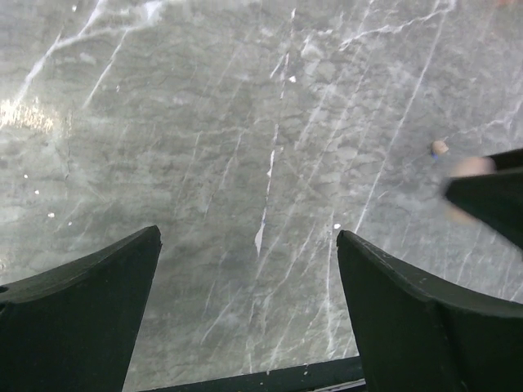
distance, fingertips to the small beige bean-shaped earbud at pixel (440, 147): 32.6 cm
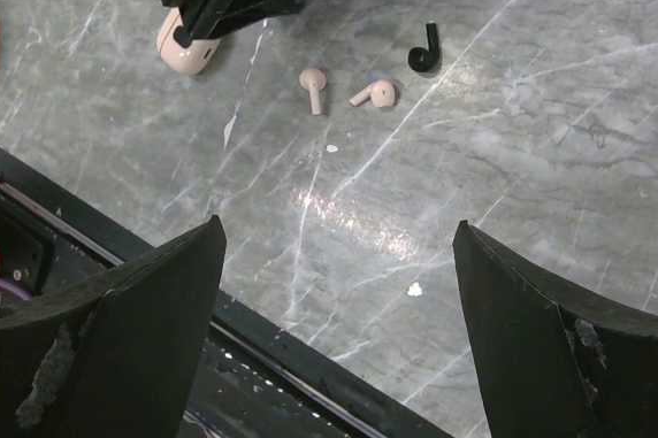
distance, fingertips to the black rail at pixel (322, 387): 21.4 cm
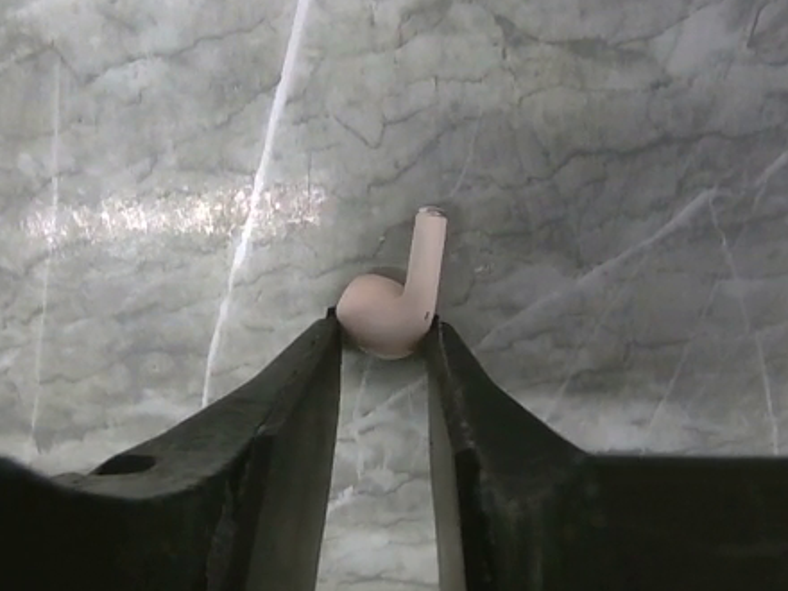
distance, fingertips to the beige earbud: 1.0 cm
